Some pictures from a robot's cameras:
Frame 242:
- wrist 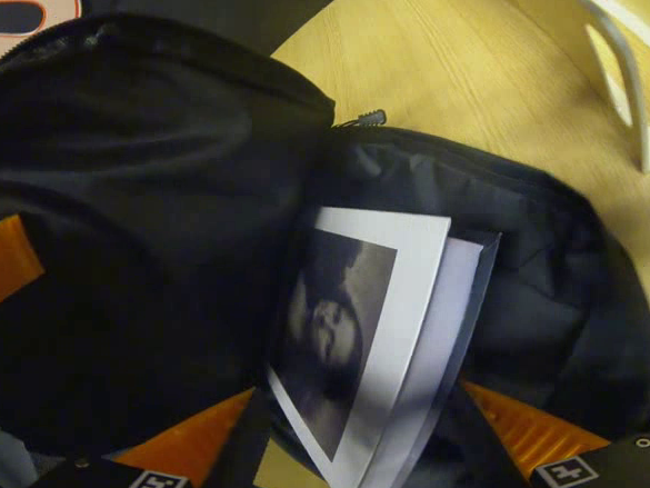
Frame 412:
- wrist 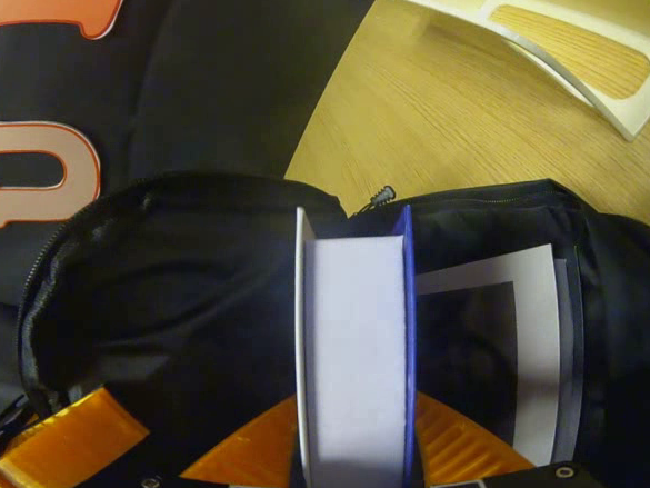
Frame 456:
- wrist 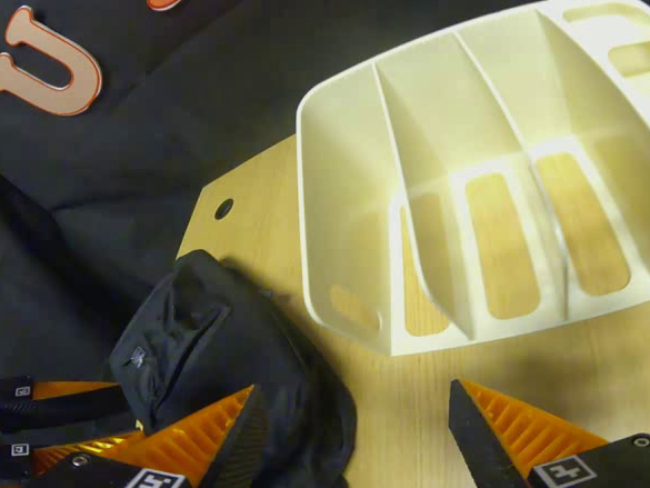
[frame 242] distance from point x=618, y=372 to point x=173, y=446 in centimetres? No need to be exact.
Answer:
19 centimetres
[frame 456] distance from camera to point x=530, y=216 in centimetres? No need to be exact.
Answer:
29 centimetres
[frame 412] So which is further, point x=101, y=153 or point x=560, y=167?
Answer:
Point x=101, y=153
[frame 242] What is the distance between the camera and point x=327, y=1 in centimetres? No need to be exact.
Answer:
46 centimetres
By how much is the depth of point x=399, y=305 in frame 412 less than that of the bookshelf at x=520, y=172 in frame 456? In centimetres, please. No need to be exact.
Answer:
21 centimetres
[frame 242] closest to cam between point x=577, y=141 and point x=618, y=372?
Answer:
Point x=618, y=372
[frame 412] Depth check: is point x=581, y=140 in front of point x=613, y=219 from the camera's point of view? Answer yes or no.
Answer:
No
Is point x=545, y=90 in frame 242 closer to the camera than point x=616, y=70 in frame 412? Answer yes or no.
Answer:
No
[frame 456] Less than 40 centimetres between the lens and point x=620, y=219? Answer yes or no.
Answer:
Yes
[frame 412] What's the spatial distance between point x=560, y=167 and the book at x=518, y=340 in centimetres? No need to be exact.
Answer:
13 centimetres
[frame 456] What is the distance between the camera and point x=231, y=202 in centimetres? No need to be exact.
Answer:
70 centimetres
